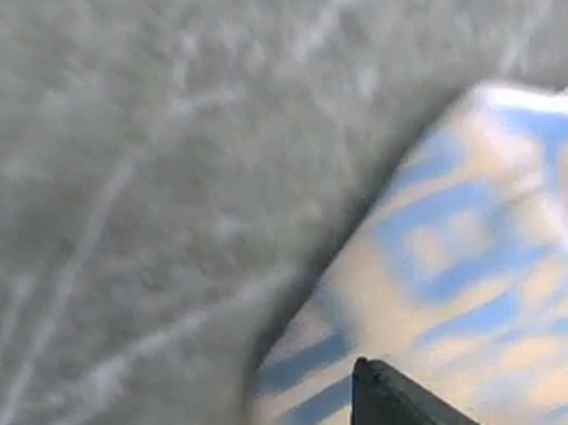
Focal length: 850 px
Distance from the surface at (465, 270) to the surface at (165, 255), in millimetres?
109 mm
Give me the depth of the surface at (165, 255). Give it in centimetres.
28.6 cm
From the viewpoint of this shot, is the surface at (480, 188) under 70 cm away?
yes
